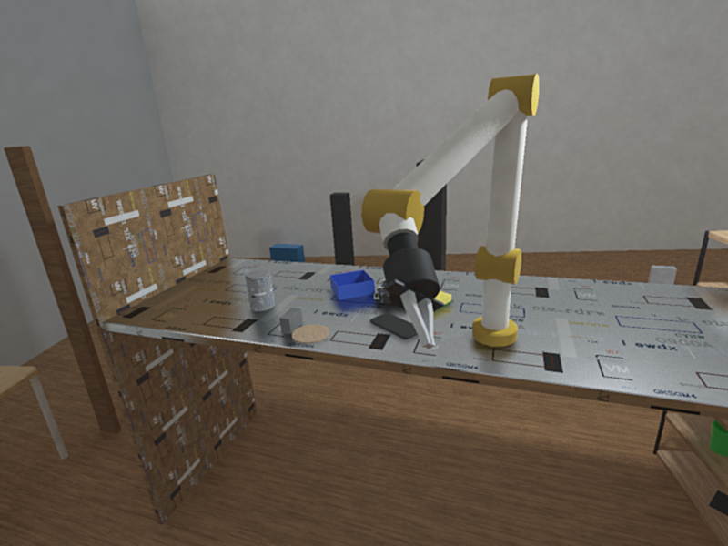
<question>Along the viewing direction, how far away is the tray near x=352, y=288? Report lengths in m. Just the number.</question>
<answer>1.29</answer>
<question>Estimate the distance between the camera and the spot at pixel x=168, y=453. Report lengths in m. Just the number.</question>
<answer>1.52</answer>
<question>Where along the depth axis is the spot at pixel x=227, y=521, counting from the camera? Report lengths in m. Just the number.</question>
<answer>1.51</answer>
